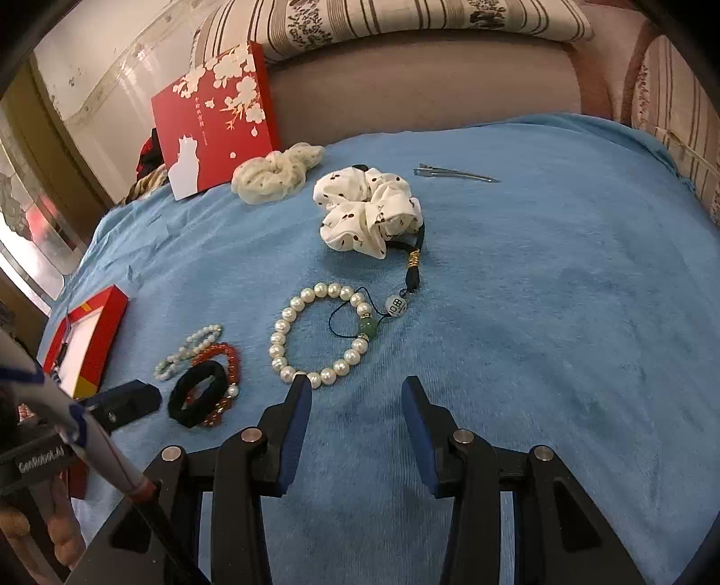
Input: Which object lies further away from the lens, the point at 510,357 or the point at 399,156?
Output: The point at 399,156, by depth.
Input: Where along the depth axis is the hair clip, counting from the camera? (Unit: m)
Output: Looks like 0.244m.
Input: How far back from the lens is the point at 197,177? (Unit: m)
Output: Its depth is about 0.394m.
Input: Point to the blue blanket.
Output: 517,279
